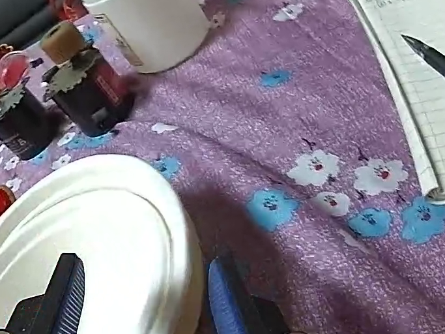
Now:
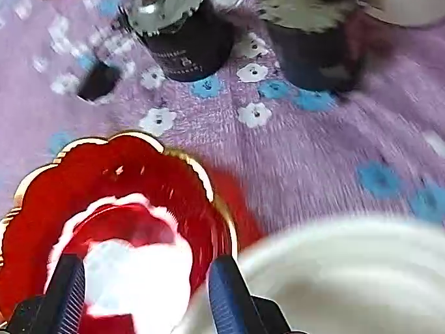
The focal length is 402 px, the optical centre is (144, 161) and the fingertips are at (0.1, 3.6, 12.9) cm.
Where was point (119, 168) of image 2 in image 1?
out of view
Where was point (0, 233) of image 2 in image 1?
out of view
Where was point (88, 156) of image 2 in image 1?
out of view
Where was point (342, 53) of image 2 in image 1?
[101, 100]
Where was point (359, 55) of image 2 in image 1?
[121, 99]
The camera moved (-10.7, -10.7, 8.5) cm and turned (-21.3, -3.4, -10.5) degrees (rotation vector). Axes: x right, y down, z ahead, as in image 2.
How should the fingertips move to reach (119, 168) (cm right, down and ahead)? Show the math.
In image 1: out of view, so can't triangulate
Estimated depth: about 24.3 cm
Right of the camera = (x - centre x) * depth / focal length = (119 - 144) * 24.3 / 402 = -1.5 cm
Down from the camera = (y - centre y) * depth / focal length = (168 - 161) * 24.3 / 402 = 0.4 cm
Offset = (right, down, depth) - fingertips = (-1.5, 0.4, 24.3) - (0.1, 3.6, 12.9) = (-1.6, -3.2, 11.4) cm
Between the fingers? no
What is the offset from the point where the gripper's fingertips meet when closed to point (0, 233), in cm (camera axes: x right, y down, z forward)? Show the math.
In image 1: out of view, so can't triangulate
Estimated depth: about 25.4 cm
Right of the camera: about -9.7 cm
Down from the camera: about 4.9 cm
Offset = (right, down, depth) - fingertips = (-9.7, 4.9, 25.4) - (0.1, 3.6, 12.9) = (-9.8, 1.3, 12.5) cm
Between the fingers? no
